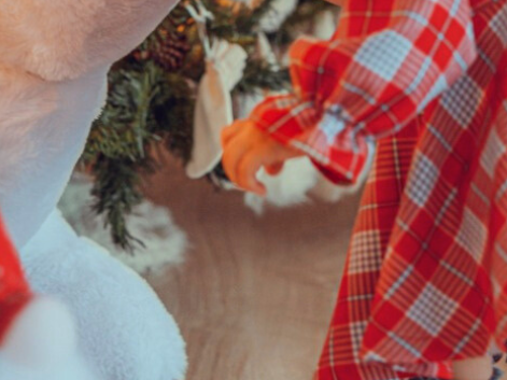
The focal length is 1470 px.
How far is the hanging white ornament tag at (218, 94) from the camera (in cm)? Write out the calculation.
Endpoints: (216, 37), (201, 177)
Real span ≈ 15.8 cm
Span in pixels = √((216 − 201)² + (177 − 37)²) = 141 px
Distance from the camera = focal length × real span / span in pixels = 1470 × 15.8 / 141 = 164.7 cm
